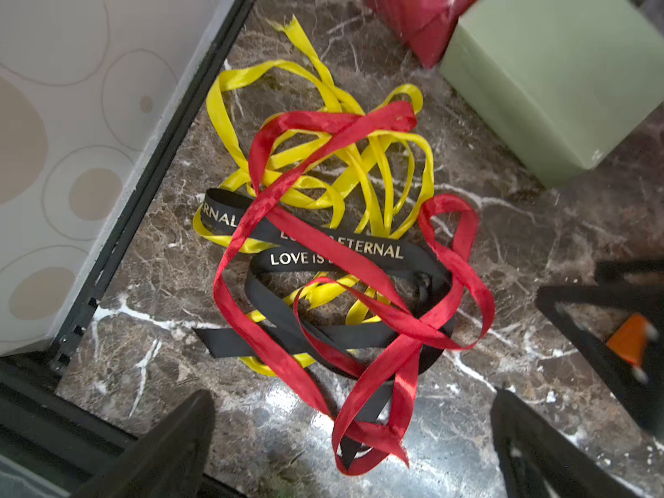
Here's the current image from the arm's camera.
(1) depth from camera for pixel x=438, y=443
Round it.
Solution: 26 cm
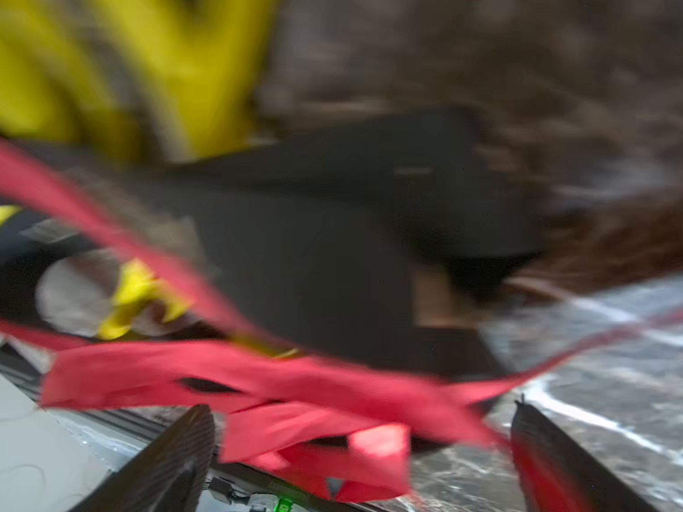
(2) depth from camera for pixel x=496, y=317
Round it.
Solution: 9 cm
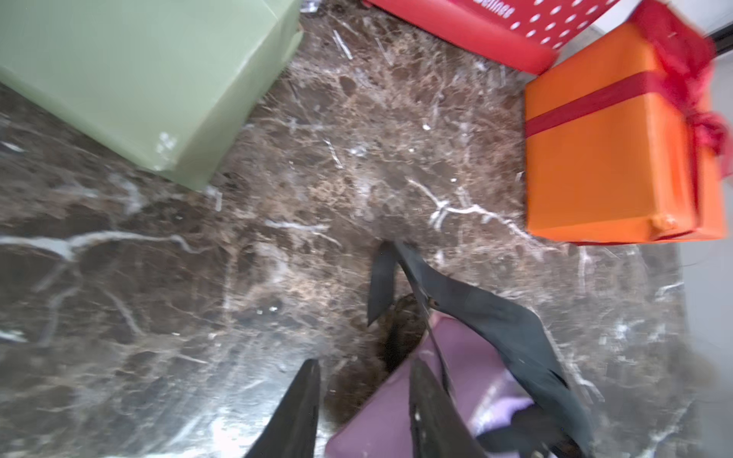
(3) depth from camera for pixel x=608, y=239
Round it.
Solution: 26 cm
